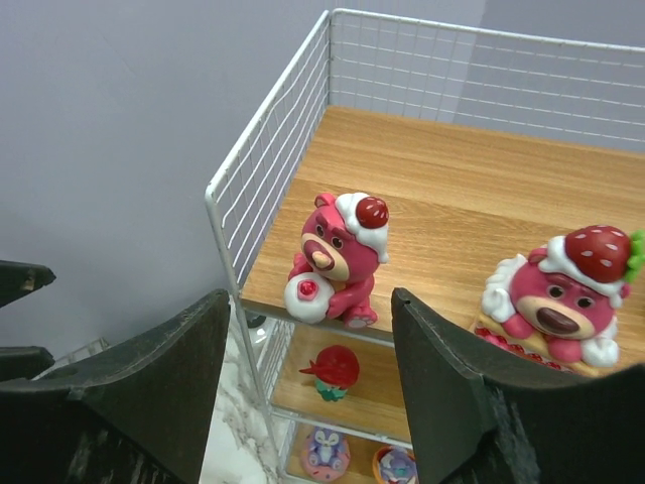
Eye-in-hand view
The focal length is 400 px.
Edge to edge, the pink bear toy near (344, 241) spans 0.032 m.
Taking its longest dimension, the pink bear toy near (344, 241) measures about 0.054 m.
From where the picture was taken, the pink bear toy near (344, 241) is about 0.153 m away.
